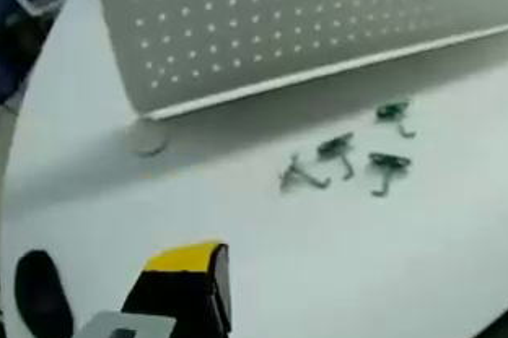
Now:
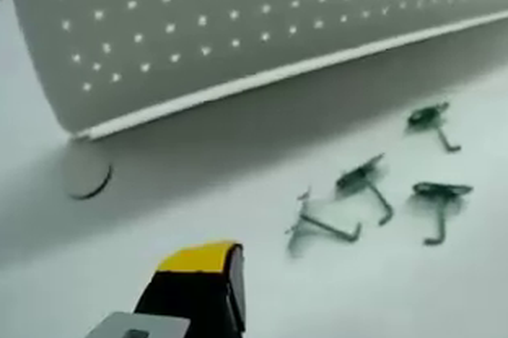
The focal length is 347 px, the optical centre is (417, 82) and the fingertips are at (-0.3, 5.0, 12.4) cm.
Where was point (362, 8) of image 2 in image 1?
[361, 29]
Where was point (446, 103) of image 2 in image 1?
[407, 102]
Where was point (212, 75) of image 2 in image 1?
[244, 78]
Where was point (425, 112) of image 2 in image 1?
[389, 108]
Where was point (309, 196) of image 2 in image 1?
[298, 157]
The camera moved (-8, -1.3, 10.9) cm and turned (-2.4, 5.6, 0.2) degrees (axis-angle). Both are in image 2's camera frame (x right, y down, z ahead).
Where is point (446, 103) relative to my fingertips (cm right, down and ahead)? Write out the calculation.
Same point in image 1: (407, 102)
Lens distortion: small
With the camera's turn undone = (407, 102) rotated by (2.4, -5.6, -0.2) degrees = (373, 88)
Shift in x = 373 − 446 = -73 px
Pixels from centre = 373 − 417 = -44 px
Depth = (focal length × move right − pixels from centre × move ahead) ÷ shift = (347 × (-8) − (-44) × 10.9) ÷ (-73) = (-2776 − (-479.6)) ÷ (-73) = -2296.4 ÷ (-73) = 31.5 cm
Right of the camera = (x − centre x) × depth ÷ focal length = (446 − 417) × 31.5 ÷ 347 = 2.6 cm
Down from the camera = (y − centre y) × depth ÷ focal length = (103 − 82) × 31.5 ÷ 347 = 1.9 cm
From the fingertips = (right, down, depth) − fingertips = (2.6, 1.9, 31.5) − (-0.3, 5.0, 12.4) = (2.9, -3.1, 19.1) cm
Between the fingers? no
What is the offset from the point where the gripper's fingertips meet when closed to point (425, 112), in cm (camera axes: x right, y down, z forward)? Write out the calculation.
Same point in image 1: (389, 108)
Lens distortion: small
With the camera's turn undone = (389, 108) rotated by (2.4, -5.6, -0.2) degrees = (355, 94)
Shift in x = 355 − 425 = -70 px
Pixels from centre = 355 − 417 = -62 px
Depth = (focal length × move right − pixels from centre × move ahead) ÷ shift = (347 × (-8) − (-62) × 10.9) ÷ (-70) = (-2776 − (-675.8)) ÷ (-70) = -2100.2 ÷ (-70) = 30.0 cm
Right of the camera ≈ 0.8 cm
Down from the camera ≈ 2.7 cm
From the fingertips = (right, down, depth) − fingertips = (0.8, 2.7, 30.0) − (-0.3, 5.0, 12.4) = (1.1, -2.3, 17.6) cm
Between the fingers? no
